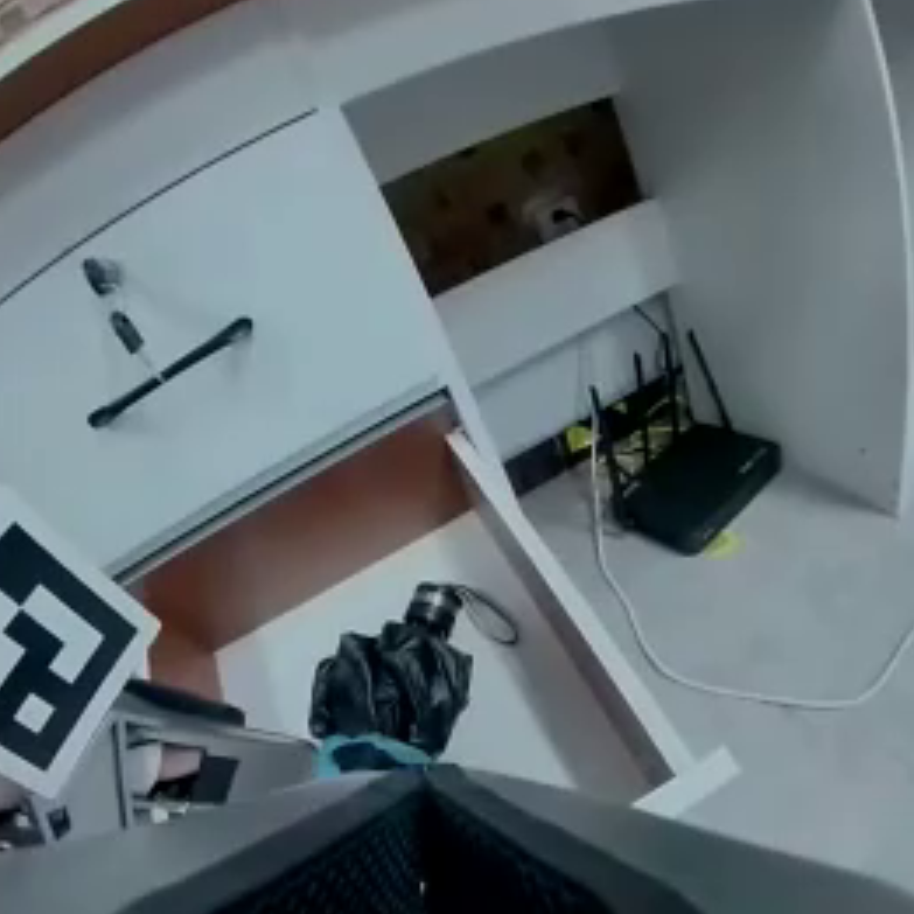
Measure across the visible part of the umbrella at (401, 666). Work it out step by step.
True size ≈ 9.4 cm
Opposite edges: (338, 644), (470, 690)
Size in the image = √((470 - 338)² + (690 - 644)²) = 140 px
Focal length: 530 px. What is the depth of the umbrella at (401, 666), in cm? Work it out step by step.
Depth = focal length · true size / size in the image = 530 · 9.4 / 140 = 35.6 cm
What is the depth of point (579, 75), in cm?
61.7
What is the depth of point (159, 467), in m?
0.31
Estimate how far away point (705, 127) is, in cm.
55.0
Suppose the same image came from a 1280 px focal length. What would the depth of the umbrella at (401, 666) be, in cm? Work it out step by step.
Depth = focal length · true size / size in the image = 1280 · 9.4 / 140 = 85.9 cm
